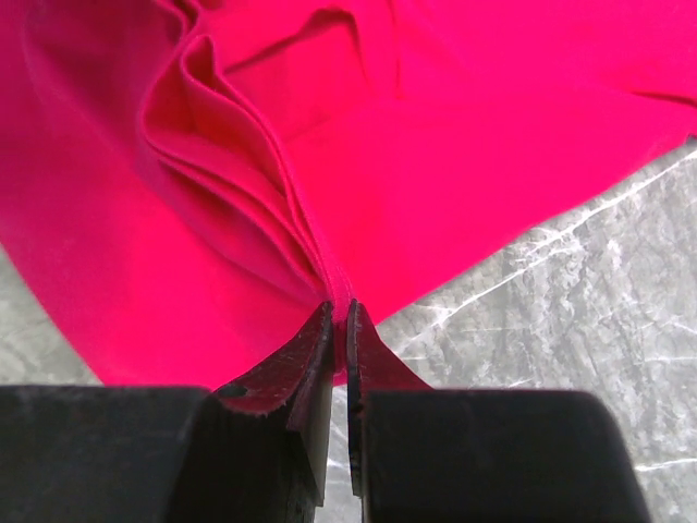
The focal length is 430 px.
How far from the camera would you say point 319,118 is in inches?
9.33

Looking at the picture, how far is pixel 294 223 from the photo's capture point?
6.18 inches

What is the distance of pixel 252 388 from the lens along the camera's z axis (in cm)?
7.6

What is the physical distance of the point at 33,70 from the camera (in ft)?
0.575

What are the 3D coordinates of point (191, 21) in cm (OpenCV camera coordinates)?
(-7.7, -11.1, 19.7)

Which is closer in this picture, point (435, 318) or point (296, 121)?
point (296, 121)

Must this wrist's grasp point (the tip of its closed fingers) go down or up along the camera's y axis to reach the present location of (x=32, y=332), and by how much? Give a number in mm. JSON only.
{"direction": "down", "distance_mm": 21}

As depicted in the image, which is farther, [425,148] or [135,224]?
[425,148]

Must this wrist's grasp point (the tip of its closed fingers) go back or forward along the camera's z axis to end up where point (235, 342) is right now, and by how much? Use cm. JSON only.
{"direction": "forward", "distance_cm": 5.8}

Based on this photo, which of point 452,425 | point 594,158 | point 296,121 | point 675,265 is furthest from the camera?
point 675,265

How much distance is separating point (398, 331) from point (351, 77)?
0.148 meters

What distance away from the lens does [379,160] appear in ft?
0.788

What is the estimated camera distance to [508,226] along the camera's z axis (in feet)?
0.841

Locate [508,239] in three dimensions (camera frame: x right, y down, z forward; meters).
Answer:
(0.091, -0.012, 0.257)

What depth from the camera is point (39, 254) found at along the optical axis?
0.642 feet

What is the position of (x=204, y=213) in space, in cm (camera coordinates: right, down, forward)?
(-6.2, -1.9, 17.4)

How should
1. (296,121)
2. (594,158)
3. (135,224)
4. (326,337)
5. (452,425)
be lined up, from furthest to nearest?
(594,158)
(296,121)
(135,224)
(326,337)
(452,425)

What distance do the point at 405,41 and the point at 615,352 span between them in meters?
0.238

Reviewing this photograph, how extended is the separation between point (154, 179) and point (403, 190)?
0.424ft

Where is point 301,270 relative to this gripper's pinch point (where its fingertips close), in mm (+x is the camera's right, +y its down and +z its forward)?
(-16, -14, 12)

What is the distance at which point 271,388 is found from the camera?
7.6 centimetres

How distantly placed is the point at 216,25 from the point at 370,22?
3.19 inches

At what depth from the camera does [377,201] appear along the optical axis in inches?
9.53

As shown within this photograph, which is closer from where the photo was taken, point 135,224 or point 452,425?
point 452,425

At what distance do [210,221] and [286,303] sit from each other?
51 mm

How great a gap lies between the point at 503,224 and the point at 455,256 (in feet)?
0.118

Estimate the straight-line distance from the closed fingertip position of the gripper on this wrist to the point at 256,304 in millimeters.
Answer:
66
